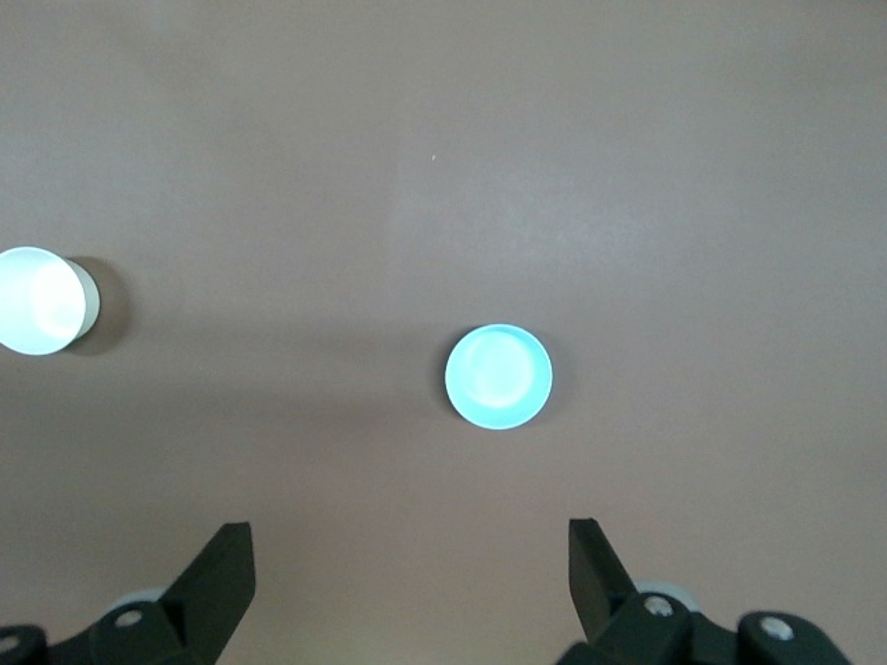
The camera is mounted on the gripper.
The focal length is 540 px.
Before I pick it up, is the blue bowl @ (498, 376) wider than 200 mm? No.
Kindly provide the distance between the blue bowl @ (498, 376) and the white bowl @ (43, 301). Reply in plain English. Measured point to point, the blue bowl @ (498, 376) and the white bowl @ (43, 301) are 534 mm apart.
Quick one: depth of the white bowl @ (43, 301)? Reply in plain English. The white bowl @ (43, 301) is at a depth of 614 mm.
